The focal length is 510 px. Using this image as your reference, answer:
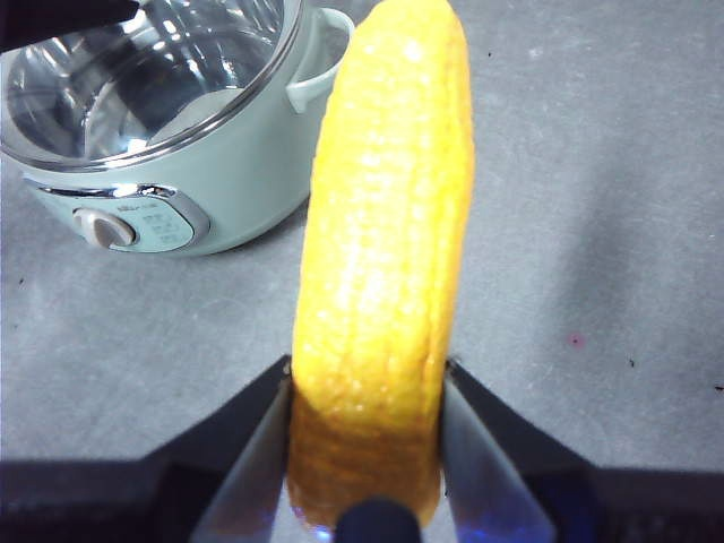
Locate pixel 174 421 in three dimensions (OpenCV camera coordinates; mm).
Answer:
(-142, 109, 370)

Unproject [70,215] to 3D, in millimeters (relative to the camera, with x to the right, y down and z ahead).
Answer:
(-201, -37, 344)

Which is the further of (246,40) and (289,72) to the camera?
(246,40)

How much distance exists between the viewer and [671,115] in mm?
412

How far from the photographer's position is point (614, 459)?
318 mm

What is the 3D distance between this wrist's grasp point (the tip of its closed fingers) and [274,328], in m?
0.266

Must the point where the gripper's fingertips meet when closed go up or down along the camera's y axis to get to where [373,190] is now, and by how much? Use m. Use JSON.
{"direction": "up", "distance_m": 0.042}

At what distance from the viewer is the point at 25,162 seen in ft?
1.057

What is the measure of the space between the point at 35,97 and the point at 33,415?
239 millimetres

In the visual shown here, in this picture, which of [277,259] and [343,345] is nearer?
[343,345]

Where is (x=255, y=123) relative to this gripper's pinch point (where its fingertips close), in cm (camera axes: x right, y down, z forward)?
(-7.2, -11.7, 18.4)

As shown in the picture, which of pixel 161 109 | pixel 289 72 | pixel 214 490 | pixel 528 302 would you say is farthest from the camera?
pixel 161 109

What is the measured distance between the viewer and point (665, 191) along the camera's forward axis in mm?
386

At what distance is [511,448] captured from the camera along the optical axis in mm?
87

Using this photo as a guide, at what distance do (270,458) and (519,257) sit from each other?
314 millimetres

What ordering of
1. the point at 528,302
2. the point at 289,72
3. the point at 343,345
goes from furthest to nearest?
the point at 528,302 → the point at 289,72 → the point at 343,345

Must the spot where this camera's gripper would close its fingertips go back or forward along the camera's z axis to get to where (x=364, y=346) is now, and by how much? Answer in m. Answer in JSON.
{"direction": "back", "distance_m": 0.030}

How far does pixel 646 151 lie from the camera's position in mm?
403

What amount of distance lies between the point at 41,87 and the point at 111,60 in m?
0.062

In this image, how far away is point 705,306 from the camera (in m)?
0.348

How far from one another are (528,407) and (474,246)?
0.125m

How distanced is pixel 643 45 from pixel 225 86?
365 millimetres

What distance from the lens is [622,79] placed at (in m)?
0.434

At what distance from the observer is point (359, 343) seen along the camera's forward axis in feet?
0.341

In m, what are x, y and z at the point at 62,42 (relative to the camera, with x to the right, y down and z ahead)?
(-0.240, -0.177, 0.397)

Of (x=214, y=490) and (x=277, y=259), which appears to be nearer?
(x=214, y=490)

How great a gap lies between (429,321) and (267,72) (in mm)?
258
